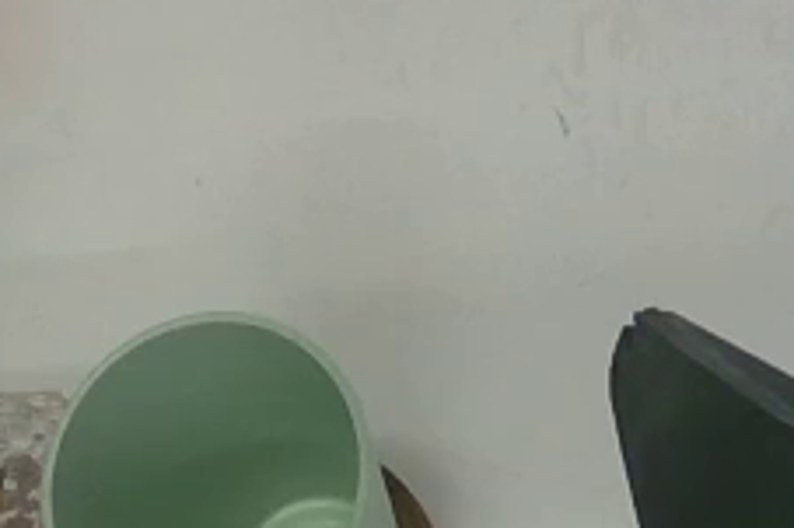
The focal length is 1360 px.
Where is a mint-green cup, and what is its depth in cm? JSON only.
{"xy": [215, 505], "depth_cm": 42.9}
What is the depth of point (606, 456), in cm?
46.5
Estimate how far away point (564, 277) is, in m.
0.501
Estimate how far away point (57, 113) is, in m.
0.611
